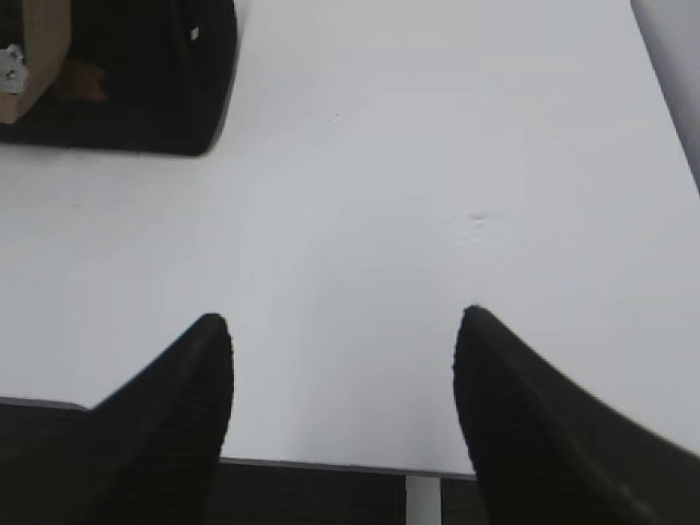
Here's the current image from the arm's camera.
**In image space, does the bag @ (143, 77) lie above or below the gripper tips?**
Above.

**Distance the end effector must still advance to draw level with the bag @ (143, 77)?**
313 millimeters.

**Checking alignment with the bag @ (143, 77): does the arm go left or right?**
Left.

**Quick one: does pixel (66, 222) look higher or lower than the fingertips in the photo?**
Higher.

